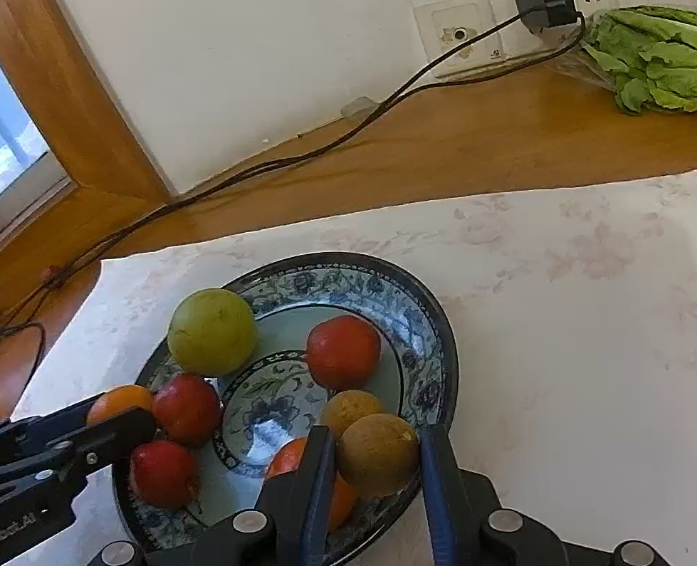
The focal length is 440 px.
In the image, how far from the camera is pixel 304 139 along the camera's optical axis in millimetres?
472

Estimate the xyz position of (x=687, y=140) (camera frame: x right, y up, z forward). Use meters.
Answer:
(0.249, 0.116, 0.246)

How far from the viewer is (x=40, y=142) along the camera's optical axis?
621mm

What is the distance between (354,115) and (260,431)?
37.3cm

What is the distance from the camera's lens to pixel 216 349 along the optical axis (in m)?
0.200

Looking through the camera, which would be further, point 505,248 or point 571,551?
point 505,248

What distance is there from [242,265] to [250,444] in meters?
0.158

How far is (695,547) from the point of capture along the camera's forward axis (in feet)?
0.287

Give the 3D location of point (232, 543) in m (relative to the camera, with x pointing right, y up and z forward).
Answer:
(-0.022, -0.046, 0.068)

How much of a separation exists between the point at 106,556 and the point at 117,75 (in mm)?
486

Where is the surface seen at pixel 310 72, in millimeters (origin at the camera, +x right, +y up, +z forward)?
(-45, 233, 447)

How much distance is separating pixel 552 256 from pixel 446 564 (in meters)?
0.175

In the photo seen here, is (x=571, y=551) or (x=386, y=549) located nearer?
(x=571, y=551)

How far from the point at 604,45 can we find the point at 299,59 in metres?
0.310

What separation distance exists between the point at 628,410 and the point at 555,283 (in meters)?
0.075

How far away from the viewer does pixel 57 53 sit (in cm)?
35.1

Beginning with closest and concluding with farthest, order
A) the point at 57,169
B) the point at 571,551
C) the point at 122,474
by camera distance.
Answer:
the point at 571,551 → the point at 122,474 → the point at 57,169

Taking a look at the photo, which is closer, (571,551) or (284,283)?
(571,551)

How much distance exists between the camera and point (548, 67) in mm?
406

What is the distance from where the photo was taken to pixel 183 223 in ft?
1.427

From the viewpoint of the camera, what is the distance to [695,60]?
250 mm

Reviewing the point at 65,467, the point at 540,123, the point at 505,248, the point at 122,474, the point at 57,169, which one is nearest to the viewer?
the point at 65,467

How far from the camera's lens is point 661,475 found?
0.111m
